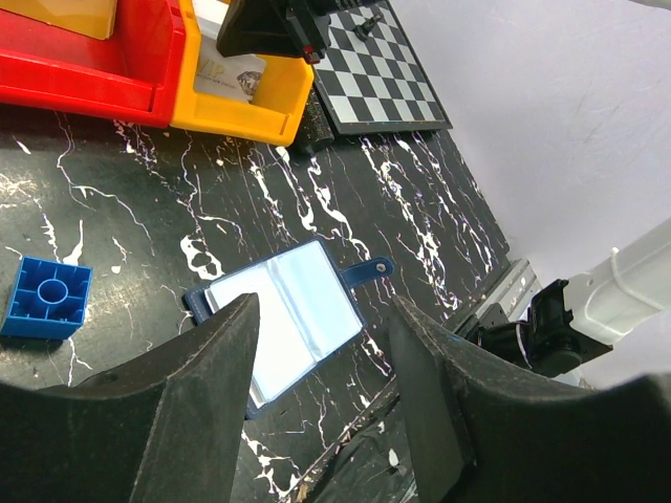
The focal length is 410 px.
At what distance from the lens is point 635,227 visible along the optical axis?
63.0 cm

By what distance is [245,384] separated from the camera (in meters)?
0.13

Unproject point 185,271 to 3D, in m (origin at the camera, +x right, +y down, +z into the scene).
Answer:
(-0.106, 0.013, 0.303)

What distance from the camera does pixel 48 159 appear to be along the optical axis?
0.875 ft

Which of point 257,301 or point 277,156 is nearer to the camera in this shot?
point 257,301

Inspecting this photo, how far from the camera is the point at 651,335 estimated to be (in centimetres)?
66.1

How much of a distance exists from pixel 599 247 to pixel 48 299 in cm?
75.2

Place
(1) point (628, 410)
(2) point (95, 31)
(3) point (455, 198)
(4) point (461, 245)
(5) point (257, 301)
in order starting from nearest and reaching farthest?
(1) point (628, 410), (5) point (257, 301), (2) point (95, 31), (4) point (461, 245), (3) point (455, 198)

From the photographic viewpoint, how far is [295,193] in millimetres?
412

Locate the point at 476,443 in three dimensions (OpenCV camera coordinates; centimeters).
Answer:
(2.3, 3.0, 6.4)

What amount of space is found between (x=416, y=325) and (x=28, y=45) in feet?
1.09

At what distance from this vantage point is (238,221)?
0.35 m

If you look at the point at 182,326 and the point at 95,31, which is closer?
the point at 182,326

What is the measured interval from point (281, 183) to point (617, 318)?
0.35 meters

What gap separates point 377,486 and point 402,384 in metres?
0.29

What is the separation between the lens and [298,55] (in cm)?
32.3

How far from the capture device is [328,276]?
38.6cm

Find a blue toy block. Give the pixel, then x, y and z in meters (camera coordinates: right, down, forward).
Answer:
(47, 297), at (-0.146, 0.022, 0.211)
